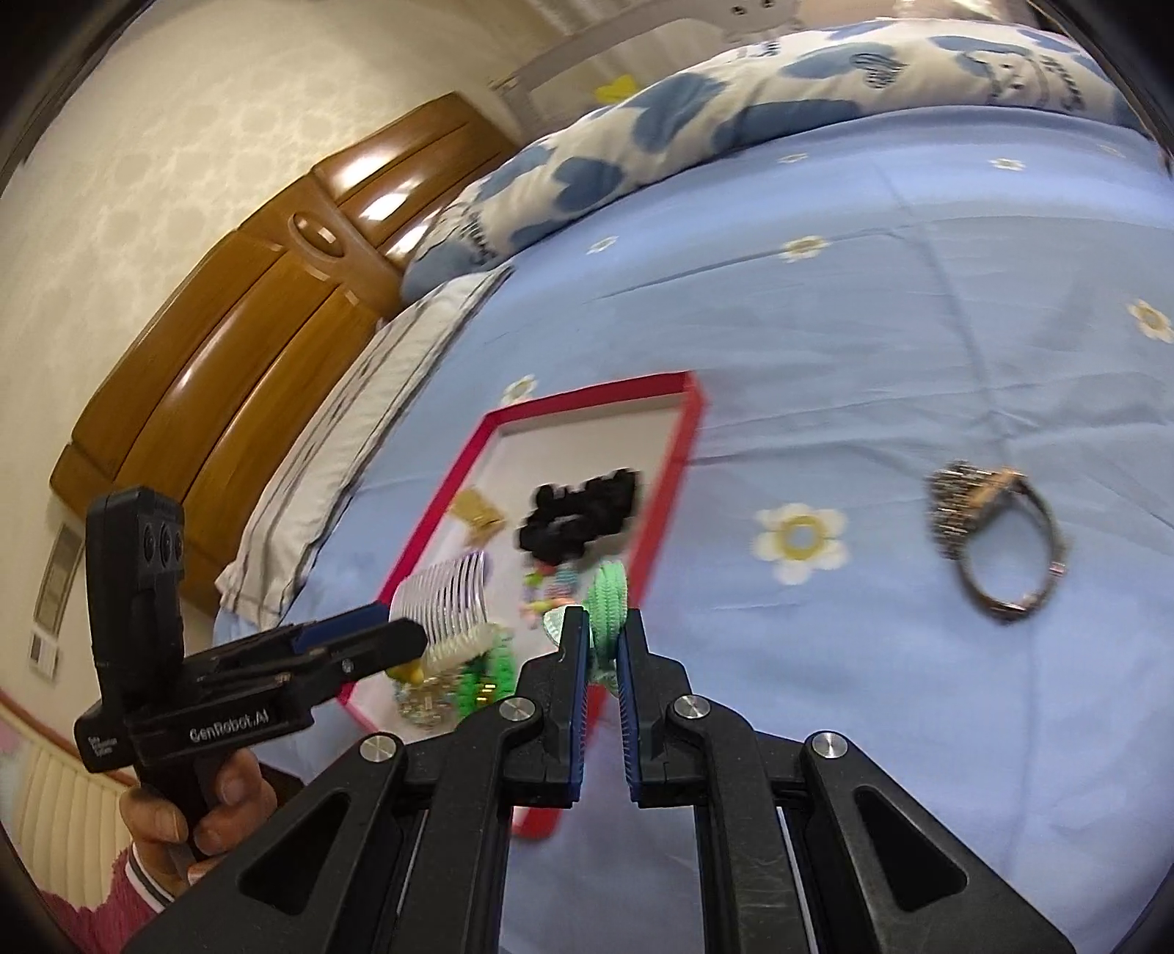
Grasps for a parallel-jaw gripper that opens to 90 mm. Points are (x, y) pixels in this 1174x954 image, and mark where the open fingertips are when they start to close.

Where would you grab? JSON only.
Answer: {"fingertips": [[462, 526], [508, 514]]}

